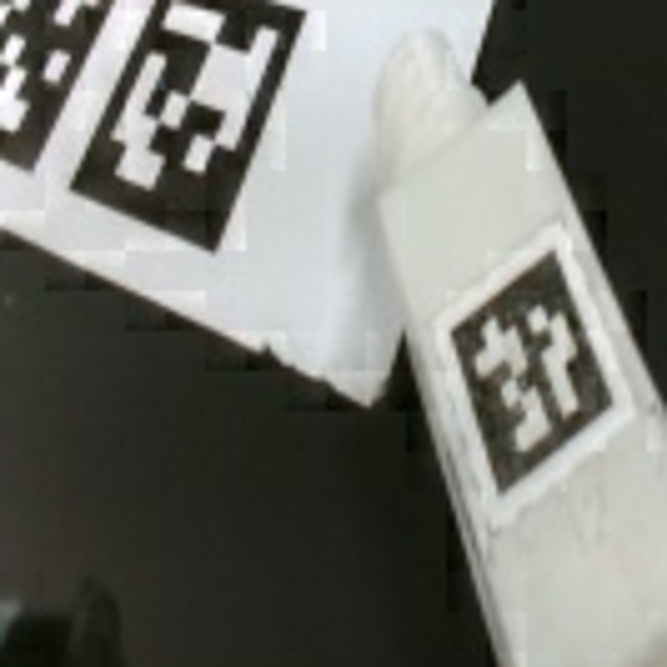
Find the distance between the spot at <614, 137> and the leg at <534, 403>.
~6.6 cm.
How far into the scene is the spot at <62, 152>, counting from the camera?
~22.3 cm.
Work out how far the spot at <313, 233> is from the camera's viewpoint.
~18.8 cm.
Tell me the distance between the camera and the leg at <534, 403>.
~12.3 cm.
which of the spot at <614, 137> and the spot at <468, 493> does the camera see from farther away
The spot at <614, 137>.
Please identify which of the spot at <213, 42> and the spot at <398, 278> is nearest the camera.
The spot at <398, 278>.
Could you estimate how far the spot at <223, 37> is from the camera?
~22.1 cm.
